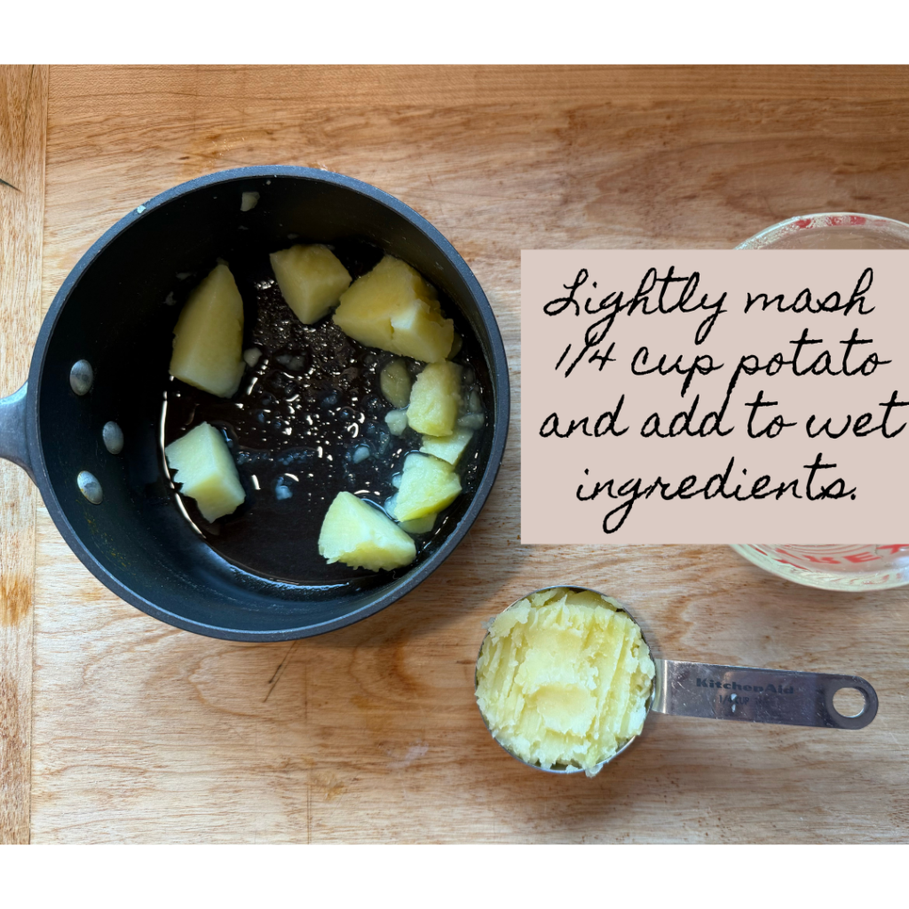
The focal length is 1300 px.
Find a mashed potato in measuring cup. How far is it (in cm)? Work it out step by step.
Position in the image: (564, 678)
Edges: (562, 588), (565, 765)
Apparent span = √((565 - 562)² + (765 - 588)²) = 177 px
Real span ≈ 6.5 cm
Depth = focal length × real span / apparent span = 1300 × 6.5 / 177 = 47.7 cm
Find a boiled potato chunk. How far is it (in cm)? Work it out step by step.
Position in the image: (211, 336)
Edges: (205, 391), (218, 264)
Apparent span = √((218 - 205)² + (391 - 264)²) = 128 px
Real span ≈ 4.9 cm
Depth = focal length × real span / apparent span = 1300 × 4.9 / 128 = 49.8 cm
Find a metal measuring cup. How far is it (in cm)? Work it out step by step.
Position in the image: (730, 695)
Edges: (474, 682), (874, 701)
Apparent span = √((874 - 474)² + (701 - 682)²) = 400 px
Real span ≈ 14.3 cm
Depth = focal length × real span / apparent span = 1300 × 14.3 / 400 = 46.5 cm
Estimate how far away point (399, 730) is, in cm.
48.8
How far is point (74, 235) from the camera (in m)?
0.50
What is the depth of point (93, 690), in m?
0.49
